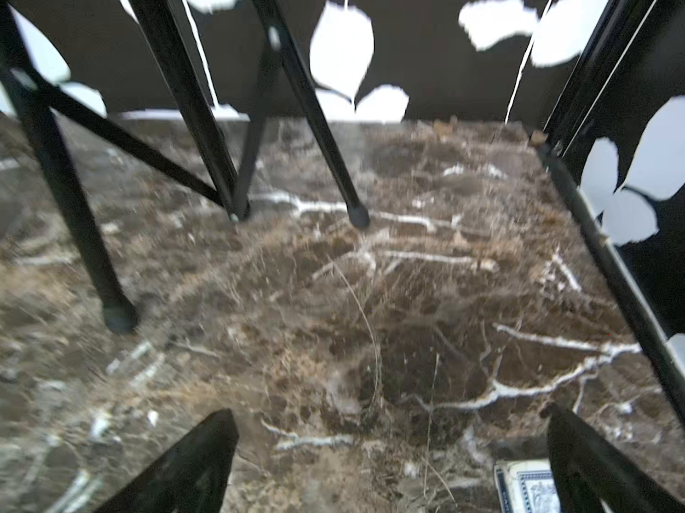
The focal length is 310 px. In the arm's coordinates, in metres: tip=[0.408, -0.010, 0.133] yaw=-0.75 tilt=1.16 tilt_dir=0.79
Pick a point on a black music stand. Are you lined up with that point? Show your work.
Black music stand: pixel (72, 202)
Going straight down, the gripper lands at: (371, 475)
Error right in the picture ~ -0.175 m
Error up in the picture ~ 0.105 m
Picture right, in the arm's axes = (cos(yaw), sin(yaw)) = (cos(-0.75), sin(-0.75)) = (0.732, -0.682)
Picture up, in the arm's axes = (-sin(yaw), cos(yaw)) = (0.682, 0.732)
Move = error right * picture right + error up * picture up = -0.175 * (0.732, -0.682) + 0.105 * (0.682, 0.732) = (-0.056, 0.196) m
Goal = tip + move = (0.408, -0.010) + (-0.056, 0.196) = (0.352, 0.186) m
Length of the move = sqrt((-0.056)**2 + 0.196**2) = 0.204 m
Lined up (within 0.02 m)? 0.204 >= 0.02, so no
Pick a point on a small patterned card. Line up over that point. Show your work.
Small patterned card: pixel (527, 487)
Going straight down, the gripper lands at: (371, 475)
Error right in the picture ~ 0.092 m
Error up in the picture ~ -0.006 m
Picture right, in the arm's axes = (cos(yaw), sin(yaw)) = (cos(-0.75), sin(-0.75)) = (0.732, -0.682)
Picture up, in the arm's axes = (-sin(yaw), cos(yaw)) = (0.682, 0.732)
Move = error right * picture right + error up * picture up = 0.092 * (0.732, -0.682) + (-0.006) * (0.682, 0.732) = (0.063, -0.067) m
Goal = tip + move = (0.408, -0.010) + (0.063, -0.067) = (0.471, -0.077) m
Length of the move = sqrt(0.063**2 + (-0.067)**2) = 0.092 m
Lined up to begin with (within 0.02 m)? 0.092 >= 0.02, so no
